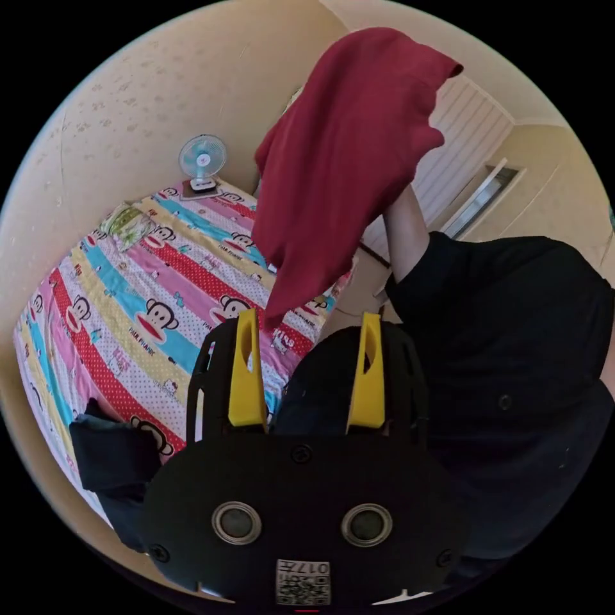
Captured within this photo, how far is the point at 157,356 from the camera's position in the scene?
1.931 feet

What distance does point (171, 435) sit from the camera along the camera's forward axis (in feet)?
1.533

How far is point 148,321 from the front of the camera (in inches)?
24.93
